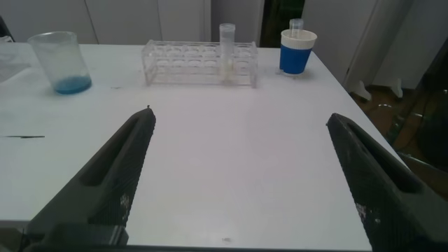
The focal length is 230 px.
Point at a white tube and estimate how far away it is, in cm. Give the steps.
Pixel: (227, 52)
Endpoints: (227, 23), (227, 80)
Apparent size = 80 − 23 = 57 px
True size ≈ 11.5 cm
Distance = focal length × true size / apparent size = 230 × 11.5 / 57 = 46.4 cm
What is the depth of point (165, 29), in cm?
132.7
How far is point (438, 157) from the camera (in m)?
1.238
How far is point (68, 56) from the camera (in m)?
0.423
